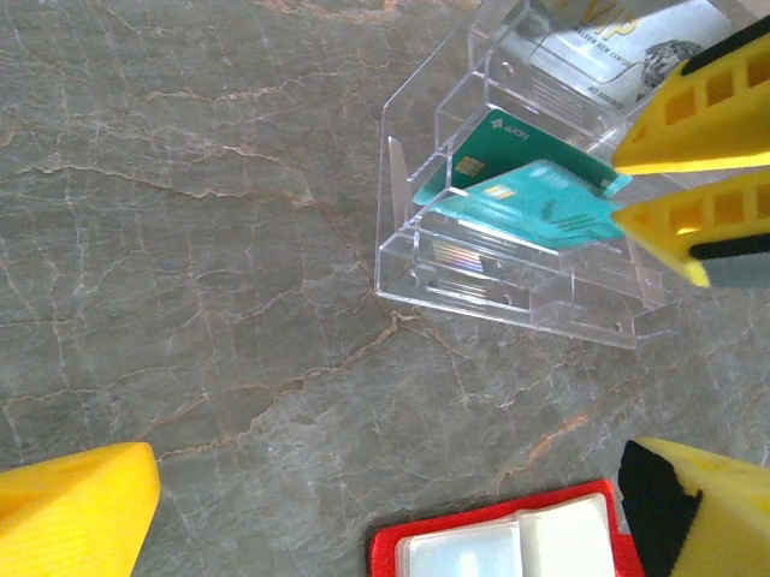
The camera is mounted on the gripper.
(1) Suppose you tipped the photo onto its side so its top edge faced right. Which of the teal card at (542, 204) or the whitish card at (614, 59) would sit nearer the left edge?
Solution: The teal card.
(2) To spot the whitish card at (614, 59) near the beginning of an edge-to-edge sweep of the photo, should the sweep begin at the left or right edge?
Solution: Right.
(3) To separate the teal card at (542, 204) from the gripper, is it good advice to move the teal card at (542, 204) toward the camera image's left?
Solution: No.
